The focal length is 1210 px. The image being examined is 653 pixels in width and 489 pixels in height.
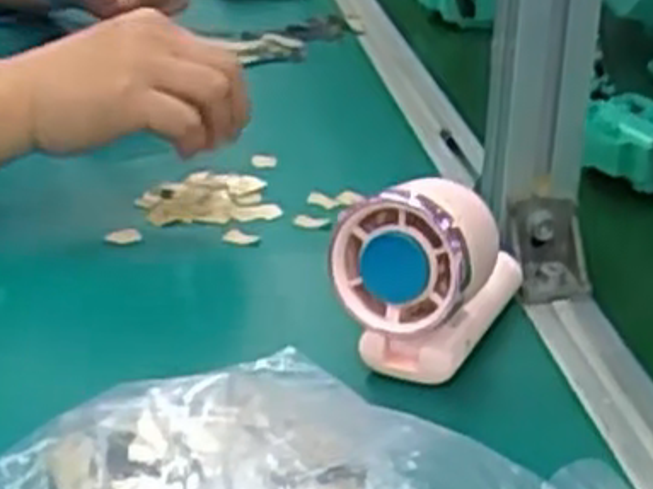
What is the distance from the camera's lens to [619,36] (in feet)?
3.423

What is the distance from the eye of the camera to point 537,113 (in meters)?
0.611

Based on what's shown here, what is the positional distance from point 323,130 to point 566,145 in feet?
1.016

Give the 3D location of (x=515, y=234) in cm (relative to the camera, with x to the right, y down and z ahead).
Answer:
(9.5, -0.5, 60.5)

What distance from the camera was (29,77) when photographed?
1.978 feet

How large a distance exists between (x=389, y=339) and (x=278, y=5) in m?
0.625

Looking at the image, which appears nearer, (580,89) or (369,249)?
(369,249)

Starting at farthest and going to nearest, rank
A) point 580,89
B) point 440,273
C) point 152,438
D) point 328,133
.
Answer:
point 328,133 → point 580,89 → point 440,273 → point 152,438

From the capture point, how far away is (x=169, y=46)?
0.620 m

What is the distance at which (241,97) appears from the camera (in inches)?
25.11

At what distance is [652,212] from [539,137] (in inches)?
5.31

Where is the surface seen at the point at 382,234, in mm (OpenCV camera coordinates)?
(23, -4, 484)

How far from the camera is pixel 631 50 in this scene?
104.4cm

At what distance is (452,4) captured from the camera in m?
1.027

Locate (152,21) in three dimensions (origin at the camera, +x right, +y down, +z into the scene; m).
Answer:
(-0.089, -0.115, 0.634)

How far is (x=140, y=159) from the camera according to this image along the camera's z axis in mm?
736

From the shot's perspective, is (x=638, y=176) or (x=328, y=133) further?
(x=328, y=133)

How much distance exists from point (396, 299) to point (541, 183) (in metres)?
0.154

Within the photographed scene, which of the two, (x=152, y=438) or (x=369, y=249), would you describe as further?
(x=369, y=249)

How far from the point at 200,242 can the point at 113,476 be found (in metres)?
0.234

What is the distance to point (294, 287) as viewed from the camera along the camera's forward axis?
0.633 metres

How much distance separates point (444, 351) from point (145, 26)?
240mm

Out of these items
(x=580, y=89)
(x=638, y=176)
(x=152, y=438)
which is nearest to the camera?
(x=152, y=438)
